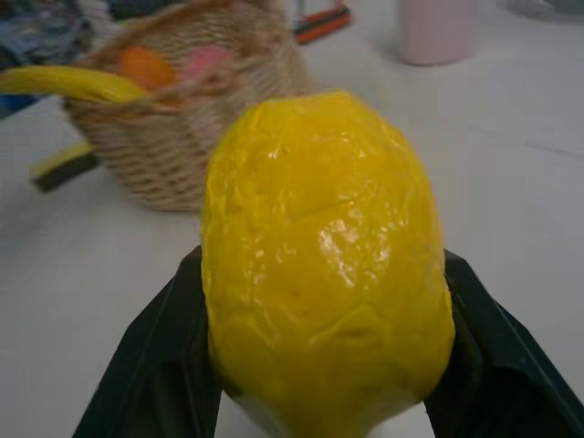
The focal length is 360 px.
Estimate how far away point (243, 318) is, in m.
0.057
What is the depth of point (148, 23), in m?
0.354
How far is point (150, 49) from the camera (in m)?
0.365
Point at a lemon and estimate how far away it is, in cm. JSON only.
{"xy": [331, 328], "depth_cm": 5.4}
